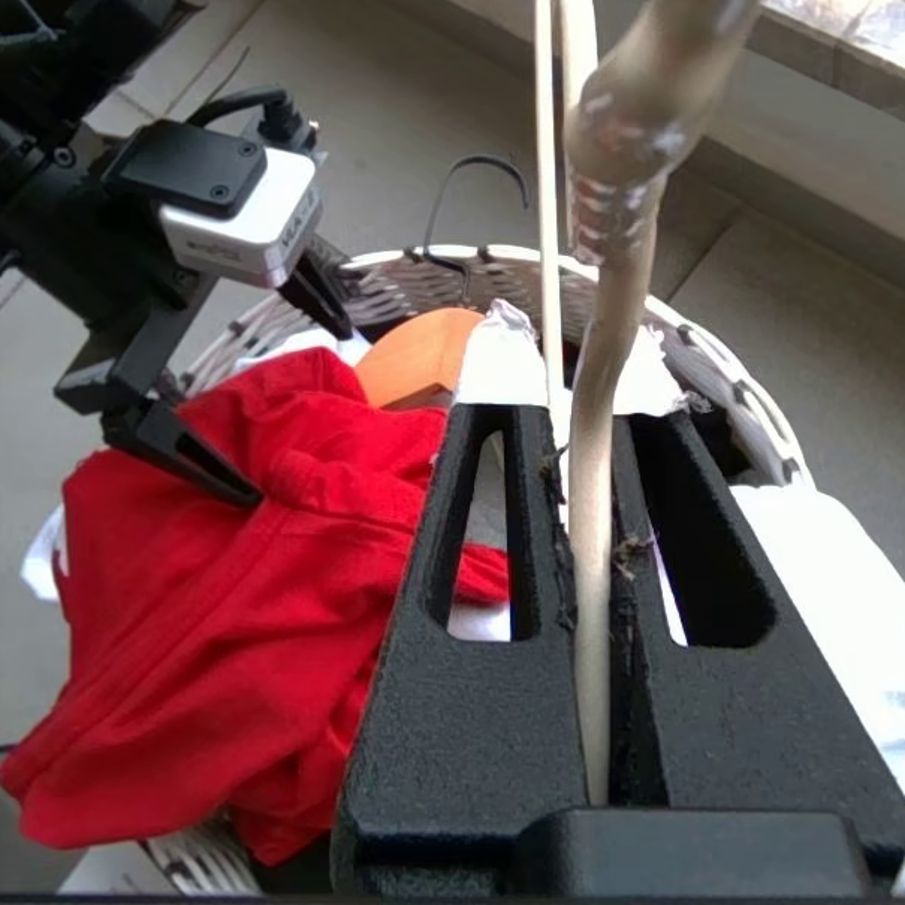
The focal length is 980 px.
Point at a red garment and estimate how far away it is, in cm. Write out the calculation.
Position in the image: (223, 600)
Edges: (149, 837), (282, 358)
Size in the image = √((282 − 149)² + (837 − 358)²) = 497 px
Actual size ≈ 20.6 cm
Depth = focal length × actual size ÷ size in the image = 980 × 20.6 ÷ 497 = 40.6 cm
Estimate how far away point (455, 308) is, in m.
0.48
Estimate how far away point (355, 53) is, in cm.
99.7
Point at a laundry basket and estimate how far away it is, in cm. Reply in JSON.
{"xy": [409, 283], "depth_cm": 51.9}
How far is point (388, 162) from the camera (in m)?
0.94
